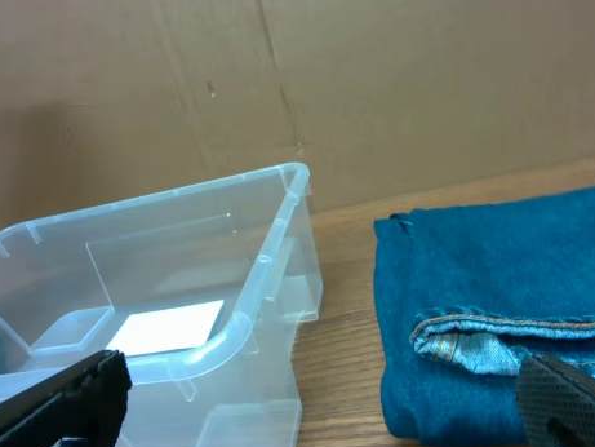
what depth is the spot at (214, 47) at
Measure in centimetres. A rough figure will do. Around 57 centimetres
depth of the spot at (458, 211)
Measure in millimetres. Around 399 millimetres
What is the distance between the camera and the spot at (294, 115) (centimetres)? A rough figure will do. Around 60 centimetres
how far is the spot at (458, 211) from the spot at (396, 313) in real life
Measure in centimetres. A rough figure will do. Around 15 centimetres
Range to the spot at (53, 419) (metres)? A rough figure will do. Around 0.07 metres
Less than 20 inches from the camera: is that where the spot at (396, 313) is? Yes
